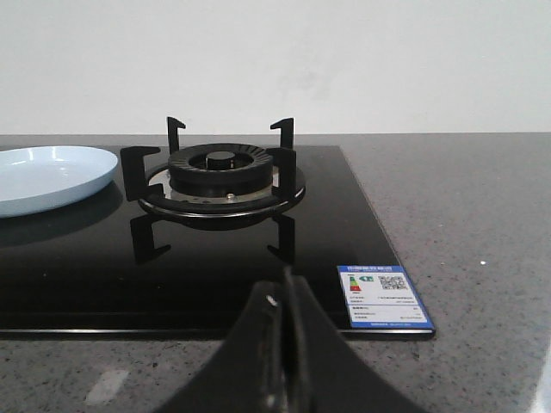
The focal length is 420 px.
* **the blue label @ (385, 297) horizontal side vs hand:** right
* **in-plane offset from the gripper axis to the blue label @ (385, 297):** 7 centimeters to the right; 8 centimeters down
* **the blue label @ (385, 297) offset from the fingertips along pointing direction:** 13 centimeters
